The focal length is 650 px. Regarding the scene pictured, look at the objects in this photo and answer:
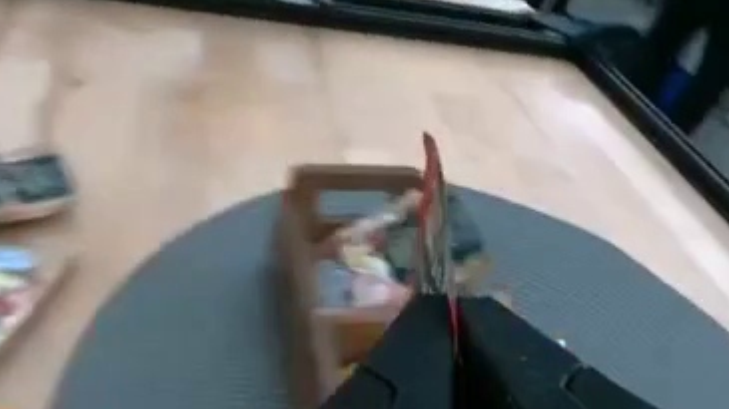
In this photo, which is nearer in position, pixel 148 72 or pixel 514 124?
pixel 148 72

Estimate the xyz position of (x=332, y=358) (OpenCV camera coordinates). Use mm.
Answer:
(-12, 59, 248)

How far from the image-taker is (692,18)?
2125 mm

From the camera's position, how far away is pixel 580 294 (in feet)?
1.279

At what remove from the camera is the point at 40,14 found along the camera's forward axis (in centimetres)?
51.0

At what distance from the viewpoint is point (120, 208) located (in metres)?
0.358

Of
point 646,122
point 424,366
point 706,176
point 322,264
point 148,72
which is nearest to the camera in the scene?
point 424,366

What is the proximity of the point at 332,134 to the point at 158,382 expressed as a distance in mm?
237

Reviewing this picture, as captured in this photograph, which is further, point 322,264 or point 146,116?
point 146,116

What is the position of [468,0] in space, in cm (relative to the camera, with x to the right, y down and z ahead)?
(11.8, -23.2, 72.9)

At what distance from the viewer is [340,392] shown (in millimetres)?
69

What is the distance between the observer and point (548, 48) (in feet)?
2.275

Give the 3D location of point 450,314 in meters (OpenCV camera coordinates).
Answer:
(0.012, 0.016, 0.093)

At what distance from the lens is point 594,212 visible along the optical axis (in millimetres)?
467

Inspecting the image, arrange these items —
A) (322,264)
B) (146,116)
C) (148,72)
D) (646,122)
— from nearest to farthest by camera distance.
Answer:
(322,264) → (146,116) → (148,72) → (646,122)

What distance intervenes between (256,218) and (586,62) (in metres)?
0.461

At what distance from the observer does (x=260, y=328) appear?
0.314 metres

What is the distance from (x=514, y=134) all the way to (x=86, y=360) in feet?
1.229

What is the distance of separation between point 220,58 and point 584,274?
32.3 centimetres

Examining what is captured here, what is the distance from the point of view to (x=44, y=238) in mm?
326

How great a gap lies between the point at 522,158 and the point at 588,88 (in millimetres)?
202

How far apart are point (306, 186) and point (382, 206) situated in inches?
1.64

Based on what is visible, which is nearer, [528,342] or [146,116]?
[528,342]
